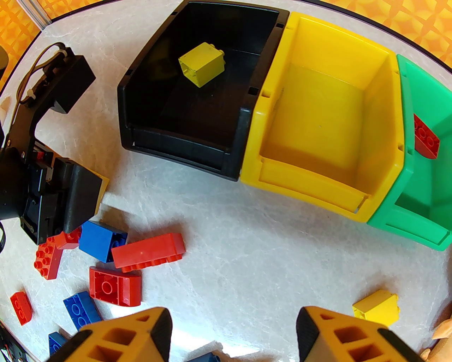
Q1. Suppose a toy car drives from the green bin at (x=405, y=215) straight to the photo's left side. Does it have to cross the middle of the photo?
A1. yes

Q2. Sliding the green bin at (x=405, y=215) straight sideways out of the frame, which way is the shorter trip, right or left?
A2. right

